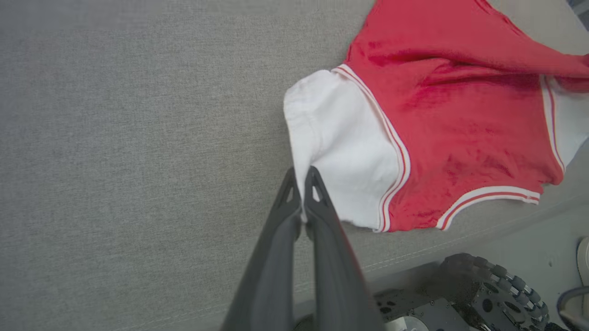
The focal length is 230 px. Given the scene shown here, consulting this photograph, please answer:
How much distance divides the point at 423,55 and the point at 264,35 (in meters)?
0.177

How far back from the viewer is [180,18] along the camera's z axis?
22.0cm

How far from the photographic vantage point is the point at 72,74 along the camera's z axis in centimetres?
18.9

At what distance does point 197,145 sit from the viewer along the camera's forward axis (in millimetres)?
194

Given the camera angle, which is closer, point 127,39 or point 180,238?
point 180,238

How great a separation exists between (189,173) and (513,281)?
571mm

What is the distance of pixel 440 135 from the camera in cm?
23.3

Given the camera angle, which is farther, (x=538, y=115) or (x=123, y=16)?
(x=538, y=115)

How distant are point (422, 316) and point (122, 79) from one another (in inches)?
21.77

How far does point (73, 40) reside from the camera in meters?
0.197

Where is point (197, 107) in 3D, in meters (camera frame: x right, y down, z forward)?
(-0.086, -0.046, 0.201)

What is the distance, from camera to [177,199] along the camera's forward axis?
184mm

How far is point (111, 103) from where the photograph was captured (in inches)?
7.43

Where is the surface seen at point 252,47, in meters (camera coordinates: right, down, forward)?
(-0.041, -0.112, 0.225)

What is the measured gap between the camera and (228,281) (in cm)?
18.5

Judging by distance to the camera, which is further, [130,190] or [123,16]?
[123,16]

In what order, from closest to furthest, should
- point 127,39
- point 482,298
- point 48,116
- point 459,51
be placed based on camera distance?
1. point 48,116
2. point 127,39
3. point 459,51
4. point 482,298

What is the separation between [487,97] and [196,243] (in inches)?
13.89

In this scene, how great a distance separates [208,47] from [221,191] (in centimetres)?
14.1

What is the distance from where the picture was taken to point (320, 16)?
0.823 ft

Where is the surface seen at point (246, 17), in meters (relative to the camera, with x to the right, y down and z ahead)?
(-0.049, -0.148, 0.233)

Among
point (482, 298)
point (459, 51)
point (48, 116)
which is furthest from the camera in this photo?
point (482, 298)

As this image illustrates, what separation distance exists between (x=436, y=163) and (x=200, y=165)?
223mm
